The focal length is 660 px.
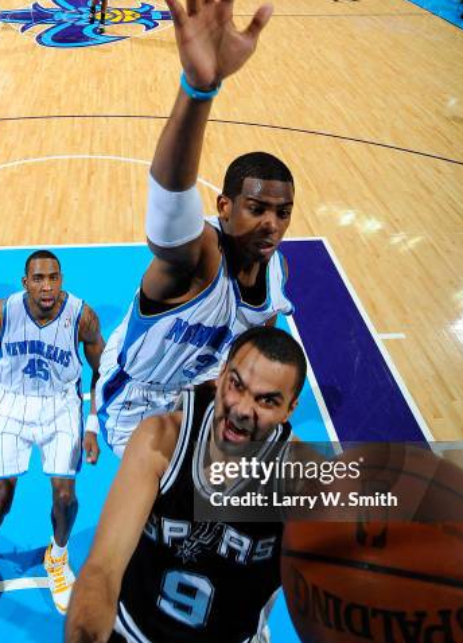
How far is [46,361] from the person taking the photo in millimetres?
3363

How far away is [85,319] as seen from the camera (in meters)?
3.41

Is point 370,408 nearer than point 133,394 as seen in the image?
No

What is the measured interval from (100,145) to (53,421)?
541cm

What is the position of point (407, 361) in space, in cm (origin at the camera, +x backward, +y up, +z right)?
(-494, -30, 131)

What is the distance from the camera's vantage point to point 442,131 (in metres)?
9.02

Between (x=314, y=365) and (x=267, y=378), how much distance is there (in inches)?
114

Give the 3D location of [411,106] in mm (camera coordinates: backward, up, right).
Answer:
(-9758, 3125, 2620)

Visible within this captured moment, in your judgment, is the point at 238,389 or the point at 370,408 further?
the point at 370,408

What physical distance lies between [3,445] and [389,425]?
2417mm

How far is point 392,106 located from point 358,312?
5445mm

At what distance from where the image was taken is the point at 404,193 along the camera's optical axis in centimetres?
738

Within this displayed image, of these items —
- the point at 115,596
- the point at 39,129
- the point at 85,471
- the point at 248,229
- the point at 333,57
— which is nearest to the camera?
the point at 115,596

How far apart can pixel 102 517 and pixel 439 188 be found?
6665mm

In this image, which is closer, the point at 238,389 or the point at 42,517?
the point at 238,389

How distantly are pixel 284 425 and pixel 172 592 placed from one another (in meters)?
0.62

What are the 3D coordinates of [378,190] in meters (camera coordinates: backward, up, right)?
(-7.39, 1.45, 1.64)

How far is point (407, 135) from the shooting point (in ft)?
29.0

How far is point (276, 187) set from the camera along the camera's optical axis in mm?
2575

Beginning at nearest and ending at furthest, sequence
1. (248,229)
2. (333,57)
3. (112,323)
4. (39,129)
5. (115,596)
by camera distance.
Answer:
(115,596)
(248,229)
(112,323)
(39,129)
(333,57)

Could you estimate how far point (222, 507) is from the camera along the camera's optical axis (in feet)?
6.31

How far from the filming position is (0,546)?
336cm

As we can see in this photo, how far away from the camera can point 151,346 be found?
255cm
